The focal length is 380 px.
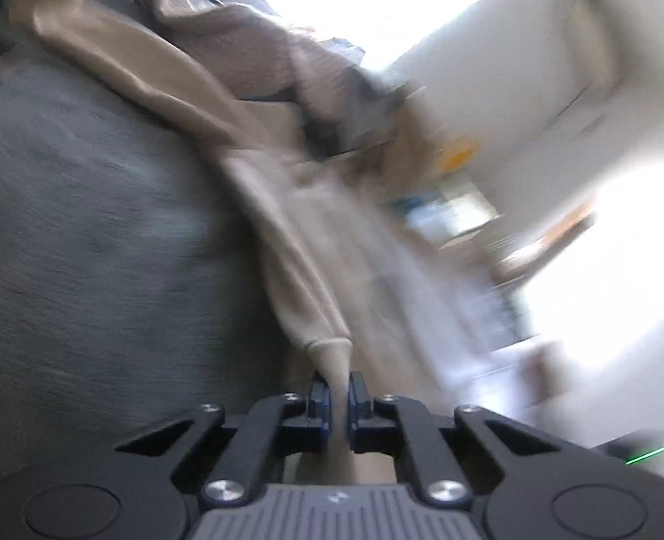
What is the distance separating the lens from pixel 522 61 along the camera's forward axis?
2.250m

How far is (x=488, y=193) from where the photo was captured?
2.712 meters

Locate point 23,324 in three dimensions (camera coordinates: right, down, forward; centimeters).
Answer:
(-12.4, 1.9, 11.3)

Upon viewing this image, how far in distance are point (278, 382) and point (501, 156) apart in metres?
3.039

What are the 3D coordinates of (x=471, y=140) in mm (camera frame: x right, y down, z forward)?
(1044, -990, 2601)

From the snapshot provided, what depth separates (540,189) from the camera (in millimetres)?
2415

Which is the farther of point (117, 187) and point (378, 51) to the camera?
point (378, 51)

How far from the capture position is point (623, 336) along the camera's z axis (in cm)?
158.9

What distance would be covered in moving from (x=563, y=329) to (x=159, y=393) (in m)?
2.249

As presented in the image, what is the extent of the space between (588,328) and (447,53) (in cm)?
196.7

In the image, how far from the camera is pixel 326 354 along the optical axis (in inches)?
5.57

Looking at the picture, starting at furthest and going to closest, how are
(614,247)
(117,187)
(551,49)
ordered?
(551,49), (614,247), (117,187)

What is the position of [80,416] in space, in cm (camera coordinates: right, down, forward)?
(-9.7, 5.4, 11.3)

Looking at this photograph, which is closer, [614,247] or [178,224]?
[178,224]

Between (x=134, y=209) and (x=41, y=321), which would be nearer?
(x=41, y=321)

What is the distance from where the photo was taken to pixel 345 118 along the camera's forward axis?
0.622m

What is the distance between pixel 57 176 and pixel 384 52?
2.659 meters

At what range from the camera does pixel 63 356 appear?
12.1 centimetres

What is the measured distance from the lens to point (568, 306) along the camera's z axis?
1.912m

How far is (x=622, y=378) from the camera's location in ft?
4.914

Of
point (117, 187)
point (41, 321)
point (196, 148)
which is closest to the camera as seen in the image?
point (41, 321)

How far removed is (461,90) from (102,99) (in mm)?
2651

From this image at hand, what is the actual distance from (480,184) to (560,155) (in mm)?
716
